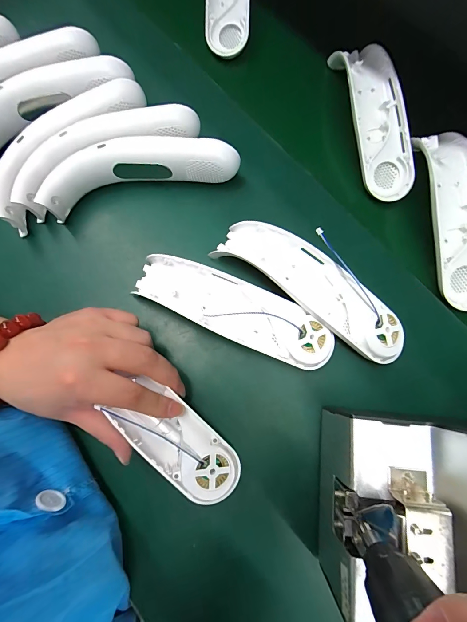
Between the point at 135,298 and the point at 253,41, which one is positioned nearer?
the point at 135,298

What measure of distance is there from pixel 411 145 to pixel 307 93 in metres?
0.143

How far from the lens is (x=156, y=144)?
11.84 inches

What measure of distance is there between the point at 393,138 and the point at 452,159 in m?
0.063

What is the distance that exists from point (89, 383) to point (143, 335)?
0.188 feet

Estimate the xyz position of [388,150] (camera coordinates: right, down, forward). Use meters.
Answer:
(0.169, -0.175, 0.341)

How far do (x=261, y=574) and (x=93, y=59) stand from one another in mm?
515

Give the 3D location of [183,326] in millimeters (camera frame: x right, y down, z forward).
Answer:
(-51, 15, 315)

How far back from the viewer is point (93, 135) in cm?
30.7

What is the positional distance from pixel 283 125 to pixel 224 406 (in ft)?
1.073

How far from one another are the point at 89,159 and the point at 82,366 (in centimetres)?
21.0

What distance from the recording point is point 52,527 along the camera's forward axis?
8.37 inches

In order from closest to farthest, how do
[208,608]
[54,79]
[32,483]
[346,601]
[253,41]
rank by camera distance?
[346,601]
[32,483]
[208,608]
[54,79]
[253,41]

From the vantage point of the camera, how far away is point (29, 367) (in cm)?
22.2

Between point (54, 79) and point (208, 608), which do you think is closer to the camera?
point (208, 608)

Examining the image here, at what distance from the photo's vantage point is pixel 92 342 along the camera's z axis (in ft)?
0.750

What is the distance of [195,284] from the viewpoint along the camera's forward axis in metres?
0.290

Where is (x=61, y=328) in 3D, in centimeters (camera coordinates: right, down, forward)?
(-13.3, 1.4, 24.1)

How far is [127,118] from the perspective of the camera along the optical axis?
0.307 metres

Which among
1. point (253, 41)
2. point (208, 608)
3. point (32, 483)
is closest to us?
point (32, 483)

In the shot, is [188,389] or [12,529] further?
[188,389]

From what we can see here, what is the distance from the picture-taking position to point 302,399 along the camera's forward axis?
0.294 m

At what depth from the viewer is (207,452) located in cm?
25.6
